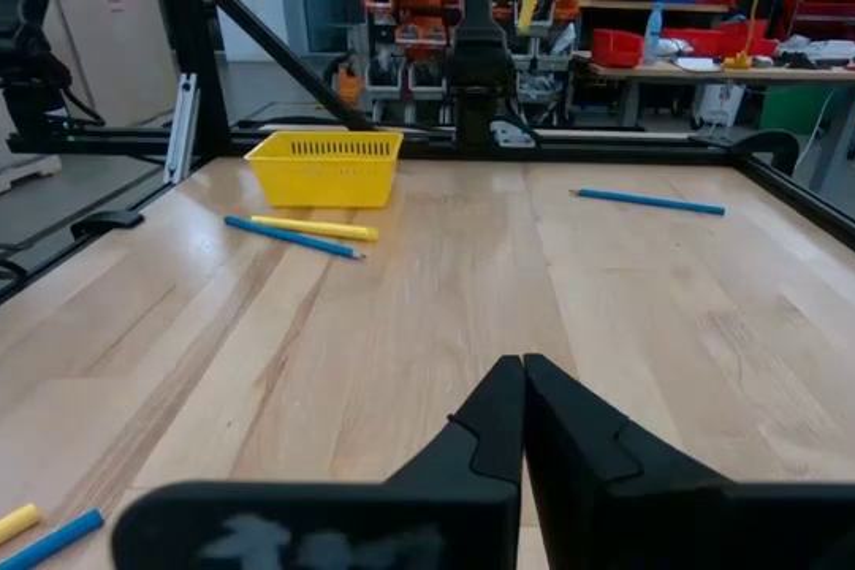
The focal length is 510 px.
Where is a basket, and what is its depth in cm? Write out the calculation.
Location: (320, 168)
Edge pixels: (254, 169), (395, 169)
Size in the image = 395 - 254 = 141 px
Actual size ≈ 14.3 cm
Distance from the camera = focal length × actual size / size in the image = 510 × 14.3 / 141 = 51.7 cm
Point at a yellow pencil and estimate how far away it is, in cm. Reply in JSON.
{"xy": [357, 231], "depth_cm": 47.9}
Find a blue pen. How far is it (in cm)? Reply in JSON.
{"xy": [648, 200], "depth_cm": 57.9}
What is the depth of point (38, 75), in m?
0.638
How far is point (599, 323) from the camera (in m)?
0.373
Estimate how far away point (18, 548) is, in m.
0.215
